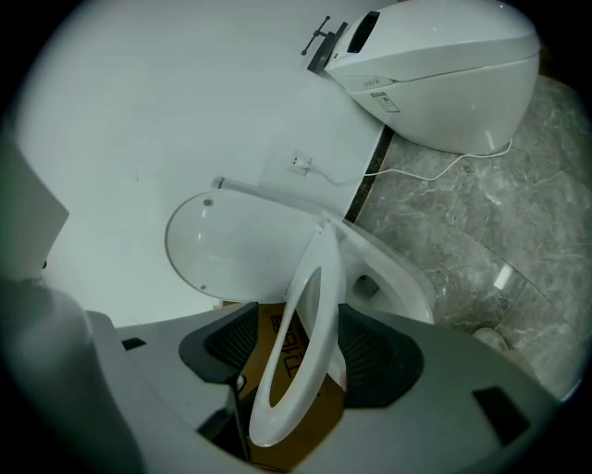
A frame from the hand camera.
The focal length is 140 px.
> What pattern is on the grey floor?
Marbled
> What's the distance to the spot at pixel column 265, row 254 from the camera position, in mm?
404 mm
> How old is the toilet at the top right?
Can't tell from the photo.
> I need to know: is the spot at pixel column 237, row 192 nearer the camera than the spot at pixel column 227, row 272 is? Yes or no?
yes
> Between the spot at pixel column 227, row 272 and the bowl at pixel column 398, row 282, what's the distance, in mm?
445 mm
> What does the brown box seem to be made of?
It seems to be made of cardboard.
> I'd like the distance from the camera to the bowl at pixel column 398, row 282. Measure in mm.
223 mm
